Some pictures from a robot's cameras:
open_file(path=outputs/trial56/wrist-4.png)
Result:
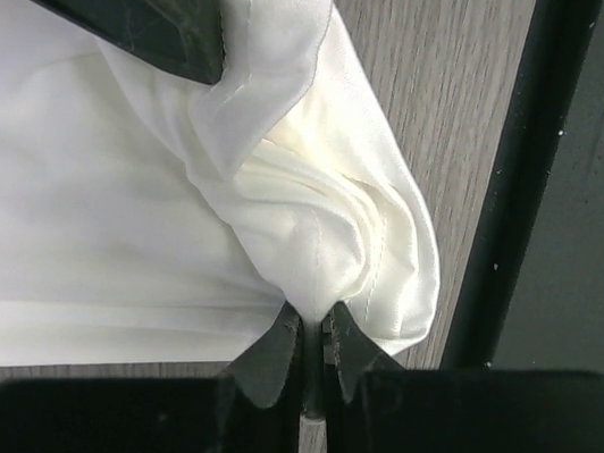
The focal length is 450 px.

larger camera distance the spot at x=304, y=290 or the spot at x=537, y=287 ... the spot at x=537, y=287
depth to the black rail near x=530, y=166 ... 14.6 centimetres
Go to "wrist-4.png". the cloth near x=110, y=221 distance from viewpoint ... 13.2 centimetres
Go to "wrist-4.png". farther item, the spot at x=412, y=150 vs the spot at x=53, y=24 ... the spot at x=412, y=150
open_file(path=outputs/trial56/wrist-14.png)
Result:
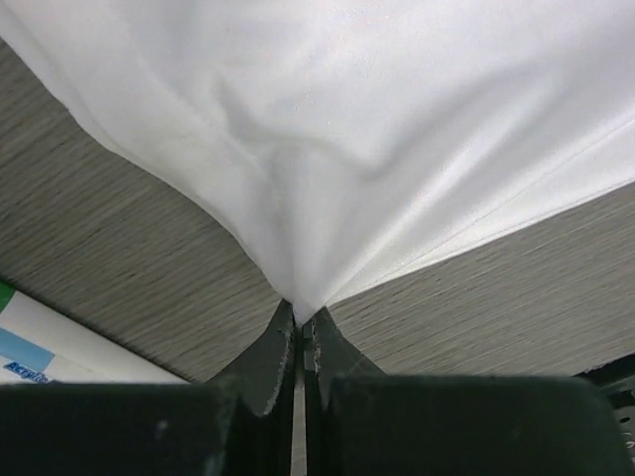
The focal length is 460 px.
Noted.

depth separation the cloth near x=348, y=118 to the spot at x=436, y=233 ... 2.0 centimetres
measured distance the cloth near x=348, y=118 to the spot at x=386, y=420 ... 10.8 centimetres
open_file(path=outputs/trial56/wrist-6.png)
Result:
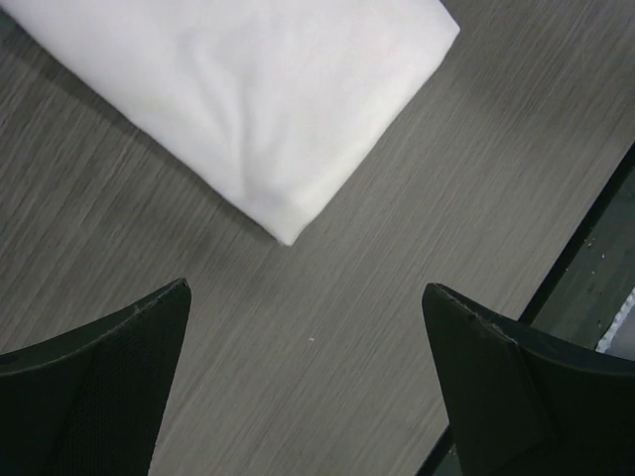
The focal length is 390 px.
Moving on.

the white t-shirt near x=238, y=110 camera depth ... 19.0 centimetres
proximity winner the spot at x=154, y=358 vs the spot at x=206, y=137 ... the spot at x=154, y=358
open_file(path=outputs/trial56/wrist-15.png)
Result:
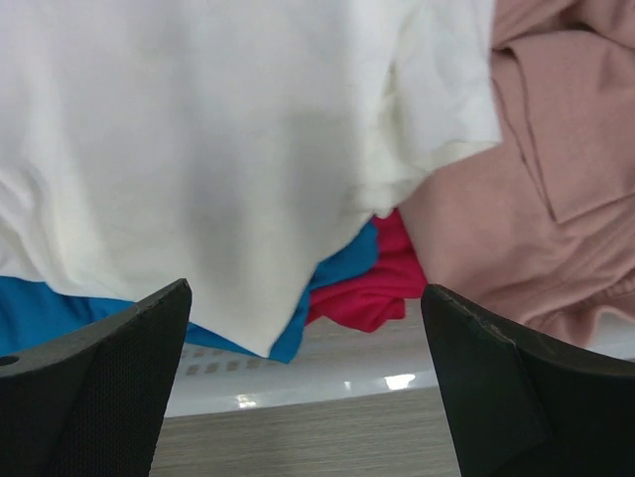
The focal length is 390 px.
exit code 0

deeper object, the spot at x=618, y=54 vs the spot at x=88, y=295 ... the spot at x=88, y=295
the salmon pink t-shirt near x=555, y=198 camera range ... 17.3 centimetres
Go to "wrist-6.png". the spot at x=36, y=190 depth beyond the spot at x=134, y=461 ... 8.1 centimetres
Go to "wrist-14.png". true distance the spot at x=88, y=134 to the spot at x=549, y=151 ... 13.3 centimetres
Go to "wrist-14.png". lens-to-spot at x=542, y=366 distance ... 22.4 centimetres
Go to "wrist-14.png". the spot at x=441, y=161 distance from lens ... 13.7 centimetres
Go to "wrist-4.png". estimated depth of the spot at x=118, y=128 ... 12.5 centimetres
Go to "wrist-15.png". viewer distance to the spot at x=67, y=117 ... 15.0 centimetres
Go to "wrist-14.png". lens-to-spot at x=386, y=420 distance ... 3.2 centimetres
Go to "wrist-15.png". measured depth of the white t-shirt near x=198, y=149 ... 15.3 centimetres
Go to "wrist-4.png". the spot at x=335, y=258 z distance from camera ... 12.5 centimetres
